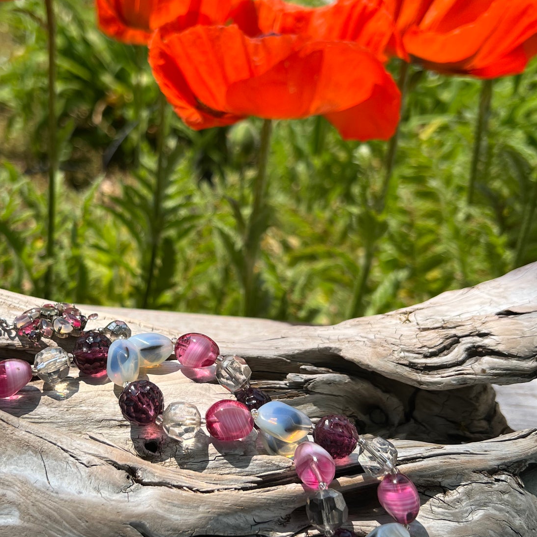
Q: How far is the glass bead near column 282, row 422 located from the green poppy stem near column 52, row 146?
A: around 0.231 m
Q: open gripper how much for the glass bead near column 282, row 422?
A: around 0.014 m
Q: Can you estimate how long the glass bead near column 282, row 422 is?
A: around 0.021 m
Q: nearer the camera? the glass bead near column 282, row 422 or the green poppy stem near column 52, row 146
A: the glass bead
